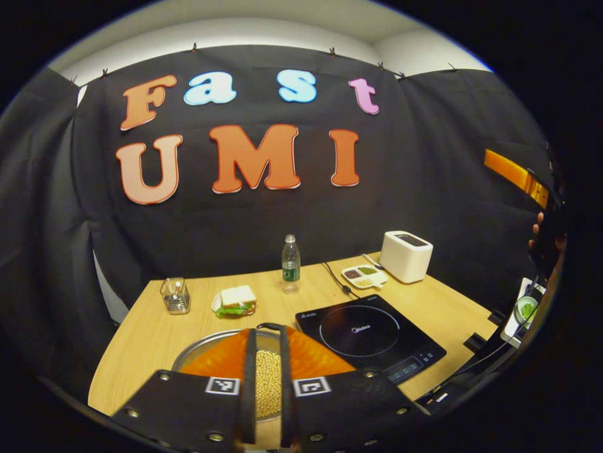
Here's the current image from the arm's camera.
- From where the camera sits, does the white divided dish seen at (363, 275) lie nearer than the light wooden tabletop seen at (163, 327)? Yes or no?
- No
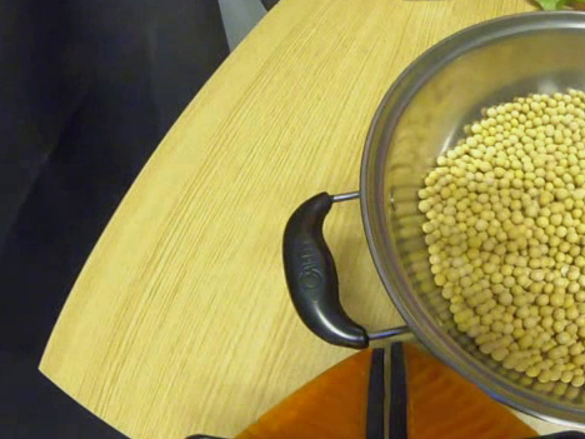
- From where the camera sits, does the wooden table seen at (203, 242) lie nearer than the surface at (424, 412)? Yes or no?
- No
